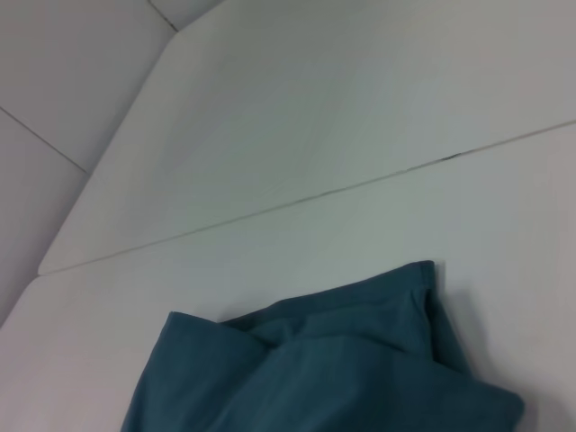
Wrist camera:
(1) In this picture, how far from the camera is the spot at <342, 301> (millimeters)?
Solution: 374 millimeters.
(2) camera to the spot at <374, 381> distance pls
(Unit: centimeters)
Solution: 30.1 centimeters.
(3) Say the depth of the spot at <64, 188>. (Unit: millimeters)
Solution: 952 millimeters.
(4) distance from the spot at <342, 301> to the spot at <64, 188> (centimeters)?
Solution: 72.9 centimeters.
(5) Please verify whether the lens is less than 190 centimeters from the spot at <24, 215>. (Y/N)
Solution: Y.
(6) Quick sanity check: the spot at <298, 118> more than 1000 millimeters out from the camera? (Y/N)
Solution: N.
